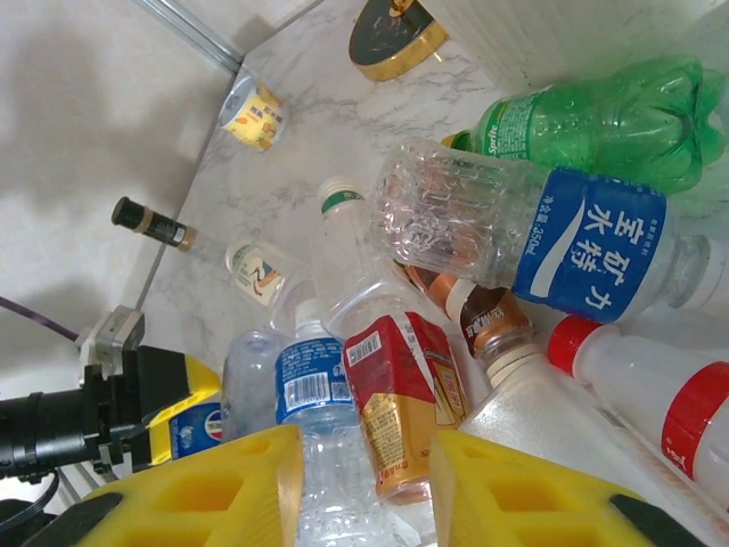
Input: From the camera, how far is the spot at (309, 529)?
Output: 30.8 cm.
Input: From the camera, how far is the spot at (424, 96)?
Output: 40.4 cm.
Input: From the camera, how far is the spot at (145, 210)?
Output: 60.7 cm.
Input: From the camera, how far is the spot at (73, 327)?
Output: 69.6 cm.
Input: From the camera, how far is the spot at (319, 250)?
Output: 31.8 cm.
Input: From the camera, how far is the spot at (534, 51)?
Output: 23.6 cm.
